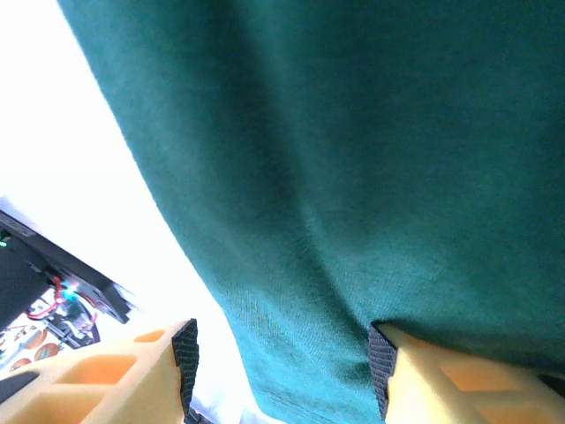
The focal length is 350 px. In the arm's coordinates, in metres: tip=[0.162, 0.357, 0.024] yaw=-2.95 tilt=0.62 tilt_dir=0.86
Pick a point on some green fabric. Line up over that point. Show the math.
Green fabric: pixel (350, 161)
Spot straight below the gripper: (301, 309)
Error right in the picture ~ 0.003 m
Error up in the picture ~ 0.049 m
Picture right, in the arm's axes = (cos(yaw), sin(yaw)) = (cos(-2.95), sin(-2.95)) = (-0.982, -0.190)
Picture up, in the arm's axes = (-sin(yaw), cos(yaw)) = (0.190, -0.982)
Move = error right * picture right + error up * picture up = 0.003 * (-0.982, -0.190) + 0.049 * (0.190, -0.982) = (0.006, -0.049) m
Goal = tip + move = (0.162, 0.357) + (0.006, -0.049) = (0.168, 0.308) m
Distance to move = sqrt(0.006**2 + (-0.049)**2) = 0.049 m
Lined up before the move (within 0.02 m)? 0.049 >= 0.02, so no
